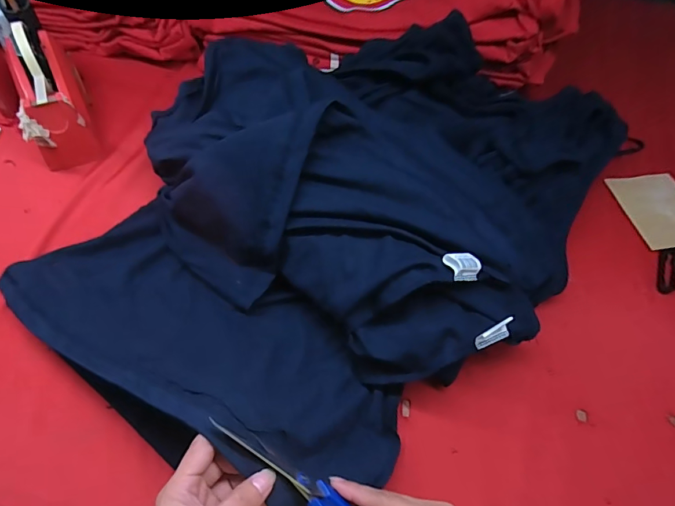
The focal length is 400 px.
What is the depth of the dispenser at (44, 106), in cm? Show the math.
Edge pixels: (19, 21), (66, 169)
Real size ≈ 21.6 cm
Size in pixels = sqrt((66 - 19)^2 + (169 - 21)^2) = 155 px
Depth = focal length * real size / size in pixels = 400 * 21.6 / 155 = 55.7 cm
